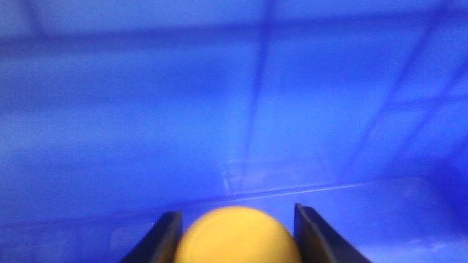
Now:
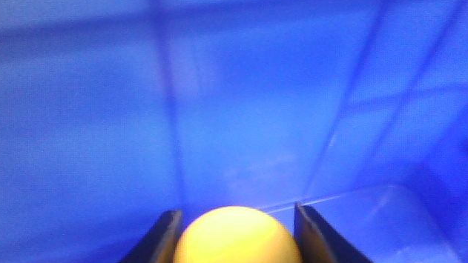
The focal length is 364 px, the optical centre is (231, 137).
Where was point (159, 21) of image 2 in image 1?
[265, 30]
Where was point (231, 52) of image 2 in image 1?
[310, 55]
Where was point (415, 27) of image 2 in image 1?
[454, 45]
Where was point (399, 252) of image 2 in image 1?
[419, 236]
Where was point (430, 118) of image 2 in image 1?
[457, 121]
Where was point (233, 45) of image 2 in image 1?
[312, 50]
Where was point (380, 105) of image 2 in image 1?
[417, 106]
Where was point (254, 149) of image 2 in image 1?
[308, 135]
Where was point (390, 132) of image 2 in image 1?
[422, 130]
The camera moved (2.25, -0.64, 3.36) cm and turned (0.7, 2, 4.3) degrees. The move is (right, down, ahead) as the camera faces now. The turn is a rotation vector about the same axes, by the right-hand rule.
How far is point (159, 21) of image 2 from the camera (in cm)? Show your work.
In image 1: (265, 30)
Lens distortion: small
Without the rotation = (265, 30) rotated by (-0.7, -2, -4.3) degrees = (244, 33)
Disparity in x = 244 - 159 = 85 px
Pixels from centre = 244 - 231 = 13 px
Depth = (focal length · move right - pixels from centre · move ahead) / disparity = (364 · 2.25 - 13 · 3.36) / 85 = (819 - 43.68) / 85 = 775.32 / 85 = 9.1 cm
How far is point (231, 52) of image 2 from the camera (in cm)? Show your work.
In image 1: (310, 55)
Lens distortion: small
Without the rotation = (310, 55) rotated by (-0.7, -2, -4.3) degrees = (290, 55)
Disparity in x = 290 - 231 = 59 px
Pixels from centre = 290 - 231 = 59 px
Depth = (focal length · move right - pixels from centre · move ahead) / disparity = (364 · 2.25 - 59 · 3.36) / 59 = (819 - 198.24) / 59 = 620.76 / 59 = 10.5 cm
